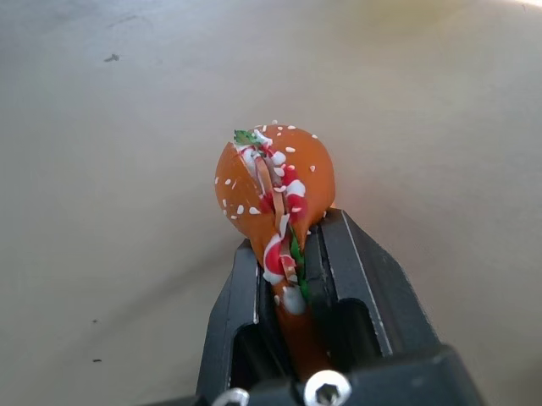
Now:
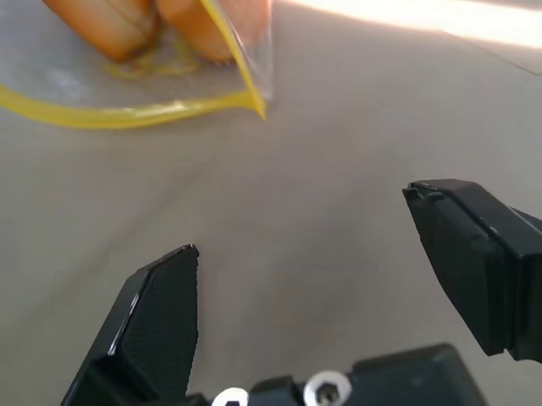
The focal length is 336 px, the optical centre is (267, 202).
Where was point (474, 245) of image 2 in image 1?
on the gripper
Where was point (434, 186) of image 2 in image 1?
on the gripper
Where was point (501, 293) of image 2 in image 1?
on the gripper
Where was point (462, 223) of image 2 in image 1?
on the gripper
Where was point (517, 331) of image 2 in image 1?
on the gripper
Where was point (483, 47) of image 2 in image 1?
out of view
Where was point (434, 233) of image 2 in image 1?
on the gripper
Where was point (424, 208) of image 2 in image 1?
on the gripper
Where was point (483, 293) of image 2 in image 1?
on the gripper
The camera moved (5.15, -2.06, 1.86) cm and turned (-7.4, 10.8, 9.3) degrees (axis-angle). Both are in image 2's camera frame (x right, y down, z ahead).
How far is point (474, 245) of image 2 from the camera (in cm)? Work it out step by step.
In image 1: it moves with the camera, so can't triangulate
Estimated depth ≈ 6.5 cm
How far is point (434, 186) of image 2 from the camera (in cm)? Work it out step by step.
In image 1: it moves with the camera, so can't triangulate
Estimated depth ≈ 8.5 cm
